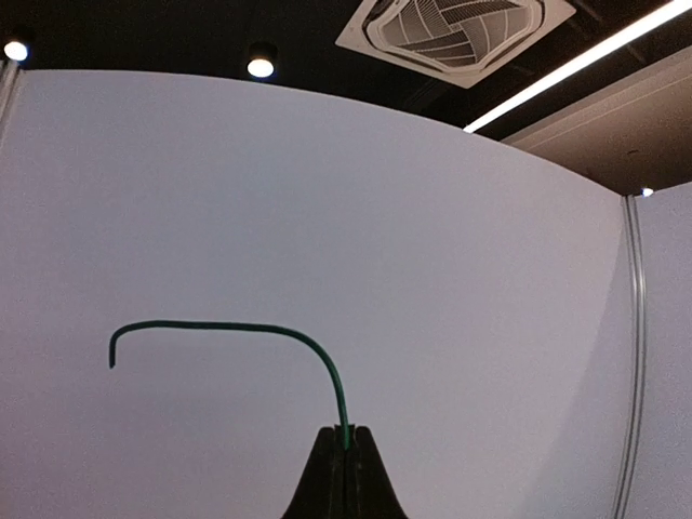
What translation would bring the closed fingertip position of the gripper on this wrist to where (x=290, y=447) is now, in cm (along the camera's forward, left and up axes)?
(27.0, 5.8, -15.8)

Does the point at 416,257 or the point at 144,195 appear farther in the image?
the point at 416,257

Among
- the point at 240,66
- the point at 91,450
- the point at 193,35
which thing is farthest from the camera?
the point at 240,66

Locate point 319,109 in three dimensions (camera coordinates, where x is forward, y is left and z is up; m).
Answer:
(0.426, 0.028, 0.177)

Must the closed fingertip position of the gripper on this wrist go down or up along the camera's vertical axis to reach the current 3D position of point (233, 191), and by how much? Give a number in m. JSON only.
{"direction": "up", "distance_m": 0.118}

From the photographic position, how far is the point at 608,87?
1.835 metres

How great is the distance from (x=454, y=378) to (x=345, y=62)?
3099 mm

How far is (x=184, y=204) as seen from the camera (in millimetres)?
355

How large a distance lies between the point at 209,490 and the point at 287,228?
301 mm

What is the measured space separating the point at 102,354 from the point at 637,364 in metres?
1.028

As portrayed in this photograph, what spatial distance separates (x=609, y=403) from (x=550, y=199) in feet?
1.530

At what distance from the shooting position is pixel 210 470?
0.326 metres

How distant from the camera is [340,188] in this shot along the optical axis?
16.69 inches

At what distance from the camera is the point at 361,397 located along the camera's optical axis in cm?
40.1

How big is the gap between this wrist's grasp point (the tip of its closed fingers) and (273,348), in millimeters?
292

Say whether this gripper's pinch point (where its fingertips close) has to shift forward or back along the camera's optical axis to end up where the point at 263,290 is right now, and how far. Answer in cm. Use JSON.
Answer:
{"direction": "forward", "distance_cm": 28.3}

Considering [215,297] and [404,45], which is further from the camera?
[404,45]

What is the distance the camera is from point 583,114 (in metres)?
2.088

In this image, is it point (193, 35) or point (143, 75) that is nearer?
point (143, 75)

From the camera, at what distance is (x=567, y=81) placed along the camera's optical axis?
2151mm

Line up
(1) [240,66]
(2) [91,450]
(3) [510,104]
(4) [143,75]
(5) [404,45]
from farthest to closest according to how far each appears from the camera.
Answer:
(1) [240,66] → (3) [510,104] → (5) [404,45] → (4) [143,75] → (2) [91,450]

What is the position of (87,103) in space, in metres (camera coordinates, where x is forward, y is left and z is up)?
(0.321, 0.287, 0.170)

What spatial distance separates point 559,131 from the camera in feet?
7.744

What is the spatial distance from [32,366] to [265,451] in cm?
26.5

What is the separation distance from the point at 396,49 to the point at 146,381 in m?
1.966

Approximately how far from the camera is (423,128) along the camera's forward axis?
1.588 feet

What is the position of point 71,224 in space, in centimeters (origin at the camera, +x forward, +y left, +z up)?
(30.7, 27.7, 3.1)
